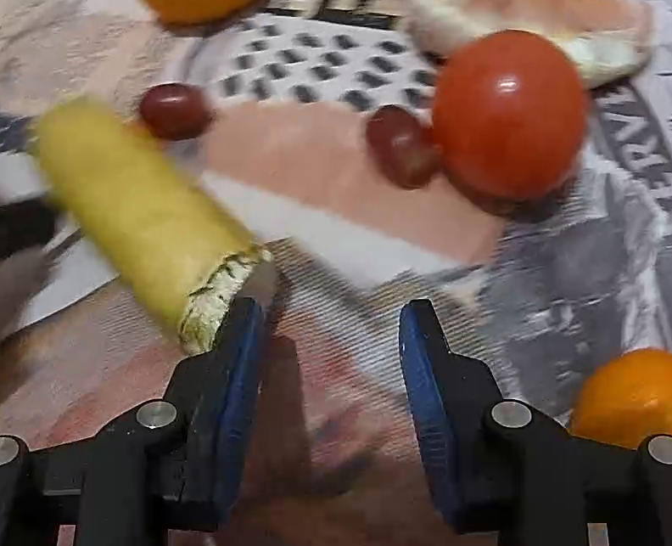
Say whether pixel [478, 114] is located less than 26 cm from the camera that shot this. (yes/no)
Yes
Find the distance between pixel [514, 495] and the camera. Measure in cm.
6.7
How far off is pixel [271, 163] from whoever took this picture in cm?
16.8
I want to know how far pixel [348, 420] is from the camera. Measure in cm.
13.0
